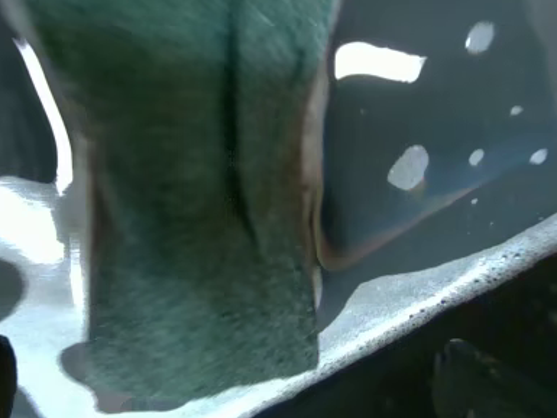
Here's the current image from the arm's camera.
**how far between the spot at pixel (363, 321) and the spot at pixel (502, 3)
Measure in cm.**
8.7 centimetres

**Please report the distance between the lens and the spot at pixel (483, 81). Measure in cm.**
10.9 centimetres

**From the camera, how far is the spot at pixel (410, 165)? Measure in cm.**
11.7 centimetres

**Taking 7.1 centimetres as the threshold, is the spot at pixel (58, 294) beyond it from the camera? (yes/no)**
yes

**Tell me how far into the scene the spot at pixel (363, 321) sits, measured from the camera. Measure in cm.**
13.9 centimetres

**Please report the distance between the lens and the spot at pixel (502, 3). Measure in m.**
0.101 metres

